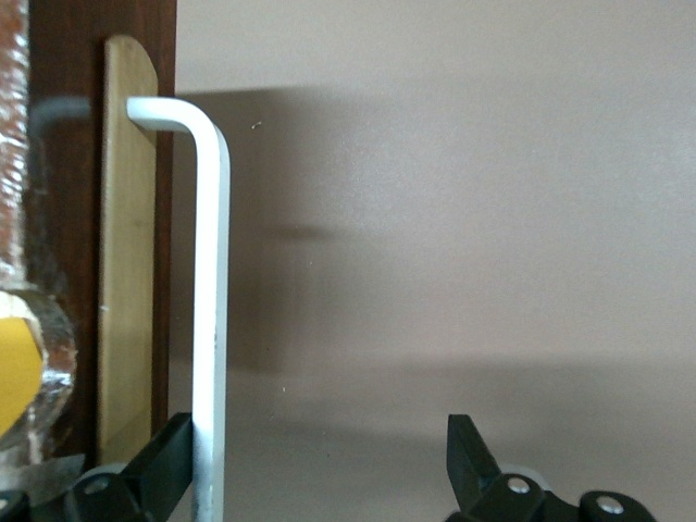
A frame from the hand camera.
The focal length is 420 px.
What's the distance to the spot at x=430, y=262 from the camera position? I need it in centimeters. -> 26.3 centimeters
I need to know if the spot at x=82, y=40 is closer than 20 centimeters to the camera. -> yes
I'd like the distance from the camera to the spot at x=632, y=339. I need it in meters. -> 0.249 meters
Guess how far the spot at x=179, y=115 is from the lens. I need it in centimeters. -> 13.9 centimeters
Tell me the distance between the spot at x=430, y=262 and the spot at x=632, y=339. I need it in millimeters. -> 128 millimeters
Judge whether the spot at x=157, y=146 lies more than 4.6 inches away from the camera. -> yes
